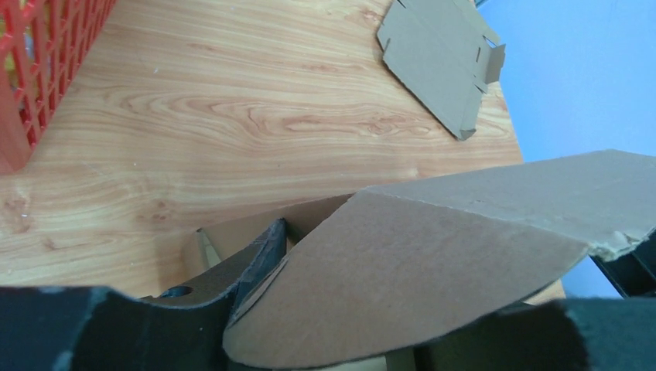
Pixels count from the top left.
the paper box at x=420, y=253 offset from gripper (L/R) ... right: 2 cm
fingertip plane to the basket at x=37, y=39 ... 6 cm
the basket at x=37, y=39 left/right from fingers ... left: 13 cm
